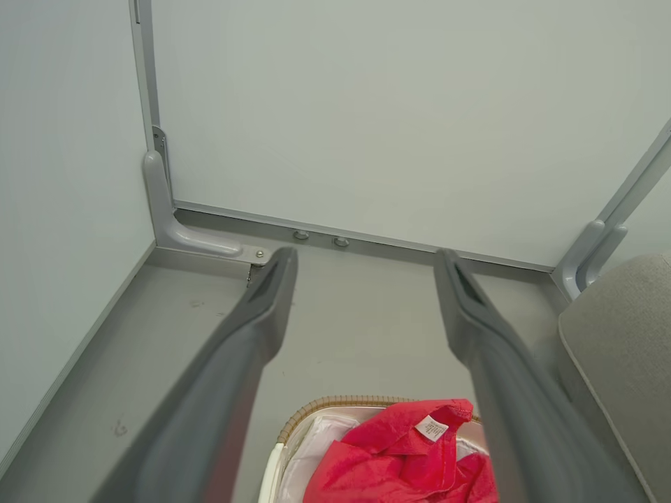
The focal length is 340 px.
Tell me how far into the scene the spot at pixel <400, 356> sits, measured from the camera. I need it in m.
about 0.638 meters
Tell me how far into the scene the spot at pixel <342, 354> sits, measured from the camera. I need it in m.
about 0.620 meters
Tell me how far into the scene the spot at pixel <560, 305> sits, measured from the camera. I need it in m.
about 0.807 meters
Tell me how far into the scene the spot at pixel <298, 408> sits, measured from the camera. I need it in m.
about 0.534 meters
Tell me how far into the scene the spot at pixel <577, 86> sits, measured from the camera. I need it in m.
about 0.554 meters
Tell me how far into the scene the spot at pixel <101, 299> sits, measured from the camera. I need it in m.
about 0.491 meters
